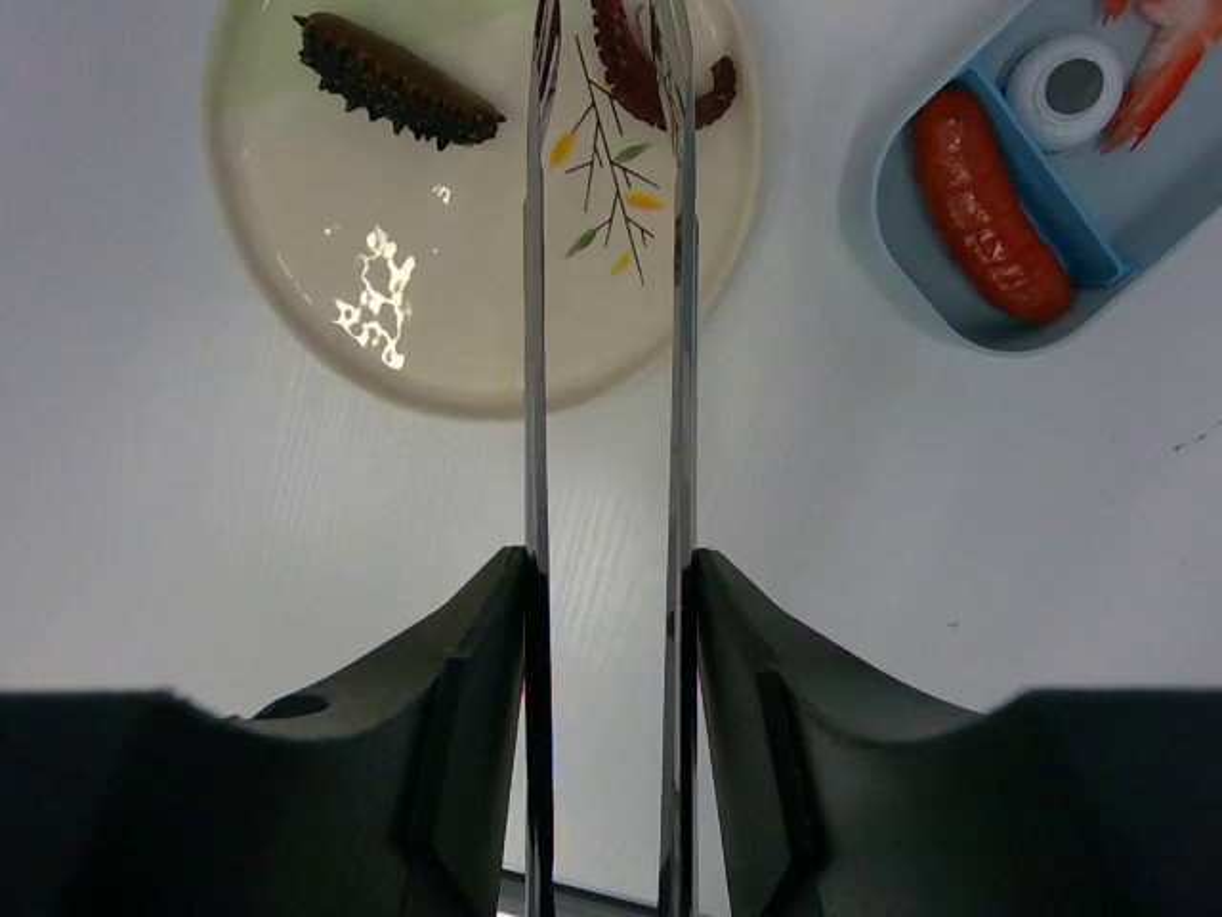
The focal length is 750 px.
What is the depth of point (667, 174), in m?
0.29
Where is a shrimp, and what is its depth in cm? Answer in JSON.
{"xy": [1180, 37], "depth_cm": 26.9}
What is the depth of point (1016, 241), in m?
0.27
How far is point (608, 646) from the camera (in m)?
0.34
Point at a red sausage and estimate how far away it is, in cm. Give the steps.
Location: (986, 230)
Edge pixels: (928, 103), (1036, 321)
Apparent size = sqrt((1036 - 928)^2 + (321 - 103)^2) = 243 px
True size: about 8.9 cm
Distance from the camera = focal length * true size / apparent size = 750 * 8.9 / 243 = 27.5 cm
